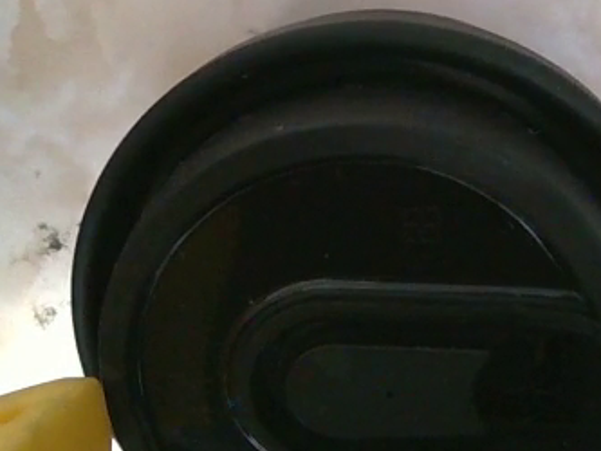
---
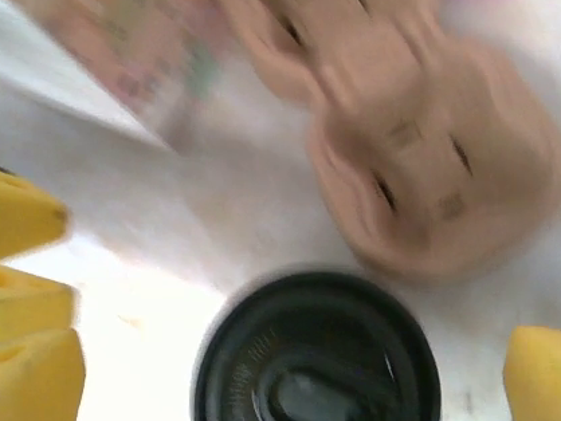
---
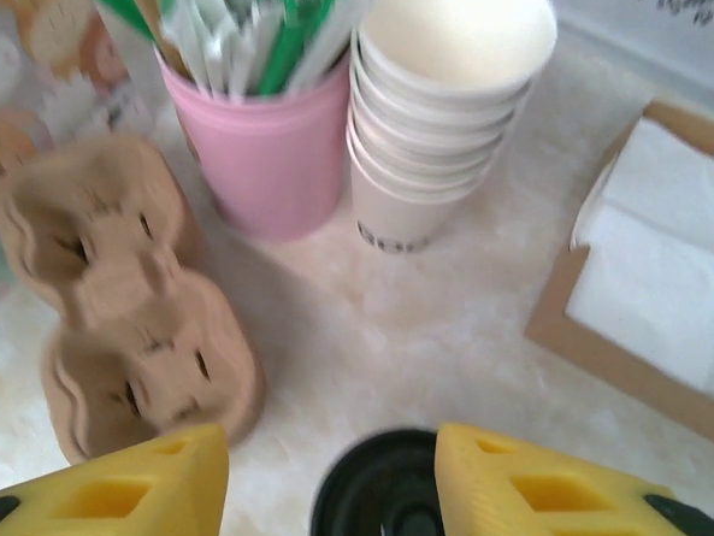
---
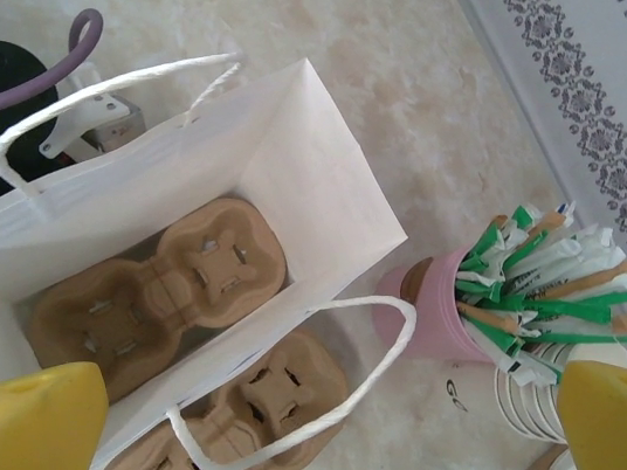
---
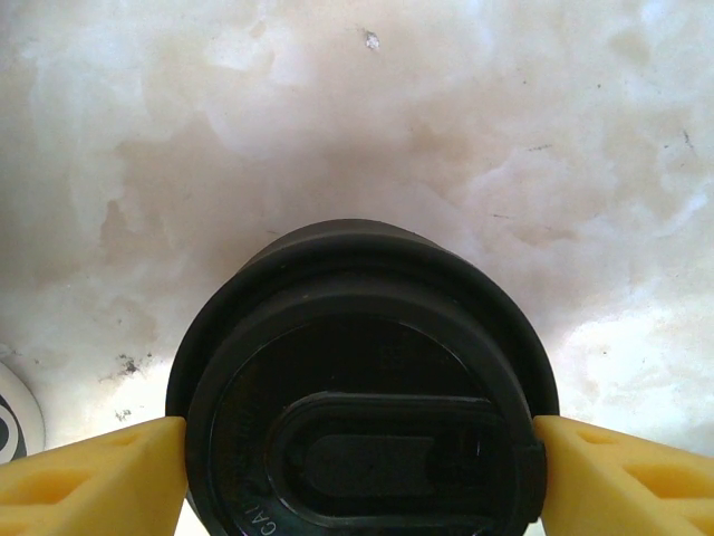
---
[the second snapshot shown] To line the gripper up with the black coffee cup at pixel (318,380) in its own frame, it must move 7.2 cm down.
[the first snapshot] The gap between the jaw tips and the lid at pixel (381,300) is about 2.0 cm.
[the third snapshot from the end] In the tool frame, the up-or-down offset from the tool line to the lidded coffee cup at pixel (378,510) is 10.7 cm down.
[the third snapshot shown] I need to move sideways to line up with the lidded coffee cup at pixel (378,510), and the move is 2.0 cm right.
